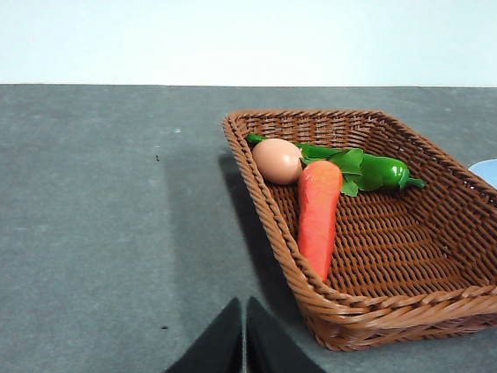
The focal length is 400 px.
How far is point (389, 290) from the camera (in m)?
0.29
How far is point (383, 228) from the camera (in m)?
0.36
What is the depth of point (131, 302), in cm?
28.0
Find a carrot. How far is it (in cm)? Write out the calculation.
Location: (321, 180)
Edge pixels: (300, 217), (334, 221)
Size in the image = sqrt((334 - 300)**2 + (221 - 217)**2) = 34 px
Real size ~ 2.8 cm
Distance = focal length * real size / size in the image = 400 * 2.8 / 34 = 32.9 cm
